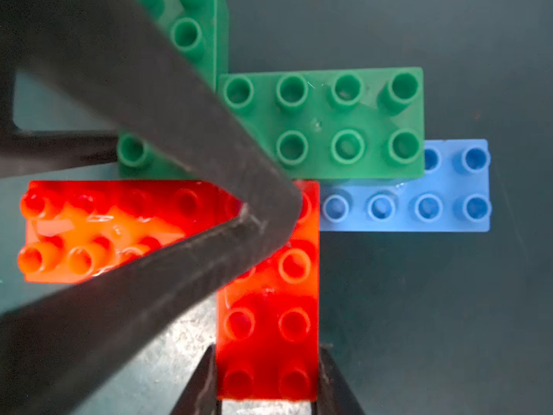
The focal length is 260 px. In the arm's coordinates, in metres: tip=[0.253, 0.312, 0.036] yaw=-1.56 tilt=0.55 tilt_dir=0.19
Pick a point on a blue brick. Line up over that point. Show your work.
Blue brick: at (443, 201)
Going straight down, the gripper lands at: (257, 363)
Gap right in the picture ~ 0.070 m
Gap up in the picture ~ 0.055 m
Picture right, in the arm's axes = (cos(yaw), sin(yaw)) = (cos(-1.56), sin(-1.56)) = (0.011, -1.000)
Picture up, in the arm's axes = (-sin(yaw), cos(yaw)) = (1.000, 0.011)
Move = gap right * picture right + gap up * picture up = 0.070 * (0.011, -1.000) + 0.055 * (1.000, 0.011) = (0.056, -0.069) m
Target = tip + move = (0.253, 0.312) + (0.056, -0.069) = (0.309, 0.243) m
Length of the move = sqrt(0.056**2 + (-0.069)**2) = 0.089 m
Lined up already (within 0.02 m)? 0.089 >= 0.02, so no
